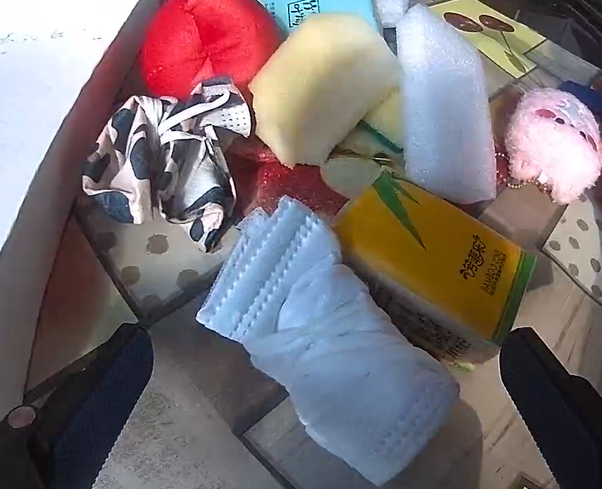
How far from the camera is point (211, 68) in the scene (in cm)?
17.6

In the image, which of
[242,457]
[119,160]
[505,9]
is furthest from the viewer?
[505,9]

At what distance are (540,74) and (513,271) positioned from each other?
0.27 meters

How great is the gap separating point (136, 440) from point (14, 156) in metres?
0.15

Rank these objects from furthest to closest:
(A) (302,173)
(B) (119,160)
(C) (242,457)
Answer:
1. (A) (302,173)
2. (B) (119,160)
3. (C) (242,457)

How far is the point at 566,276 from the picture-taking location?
0.589 feet

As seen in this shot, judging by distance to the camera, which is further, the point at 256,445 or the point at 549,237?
the point at 549,237

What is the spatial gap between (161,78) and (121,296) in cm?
9.9

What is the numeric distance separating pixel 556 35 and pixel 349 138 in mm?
560

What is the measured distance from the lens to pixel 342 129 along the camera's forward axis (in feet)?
0.60

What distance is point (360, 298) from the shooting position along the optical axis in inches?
4.55

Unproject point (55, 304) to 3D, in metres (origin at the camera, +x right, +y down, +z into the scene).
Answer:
(-0.092, 0.024, 0.138)

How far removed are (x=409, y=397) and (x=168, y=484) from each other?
0.08 metres

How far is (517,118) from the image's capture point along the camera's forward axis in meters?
0.20

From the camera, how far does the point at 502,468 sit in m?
0.12

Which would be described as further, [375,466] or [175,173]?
[175,173]

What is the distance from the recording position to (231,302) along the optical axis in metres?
0.12

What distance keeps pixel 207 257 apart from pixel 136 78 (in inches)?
5.10

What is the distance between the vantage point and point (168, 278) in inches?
6.06

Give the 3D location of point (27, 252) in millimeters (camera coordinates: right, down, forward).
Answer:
(-92, 4, 120)

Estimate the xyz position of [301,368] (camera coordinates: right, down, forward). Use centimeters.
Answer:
(0.0, 3.4, 11.1)

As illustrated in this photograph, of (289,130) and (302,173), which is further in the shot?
(302,173)

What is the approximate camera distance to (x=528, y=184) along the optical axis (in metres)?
0.21
